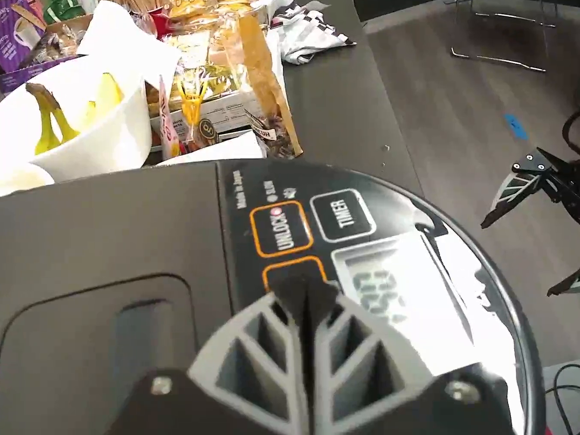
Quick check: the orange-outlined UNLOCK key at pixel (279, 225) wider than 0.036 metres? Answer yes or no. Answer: No
